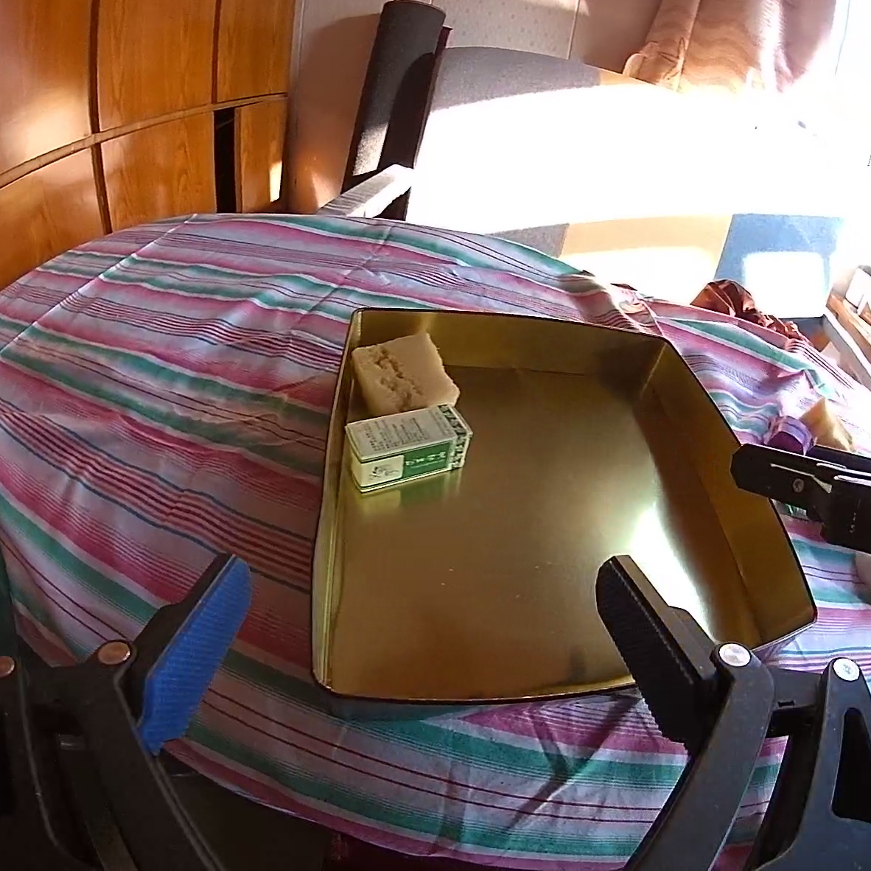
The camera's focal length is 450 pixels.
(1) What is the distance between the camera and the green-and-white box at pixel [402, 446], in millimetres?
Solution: The green-and-white box at pixel [402, 446] sits about 264 mm away.
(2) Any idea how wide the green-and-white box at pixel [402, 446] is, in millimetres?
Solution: Close to 41 mm.
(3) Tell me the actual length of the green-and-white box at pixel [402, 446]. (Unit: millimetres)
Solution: Approximately 76 mm.
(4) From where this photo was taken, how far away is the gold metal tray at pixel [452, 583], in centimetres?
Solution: That's 23.8 cm.
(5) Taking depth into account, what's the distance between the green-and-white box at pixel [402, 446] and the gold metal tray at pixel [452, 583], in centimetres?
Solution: ~8.3 cm
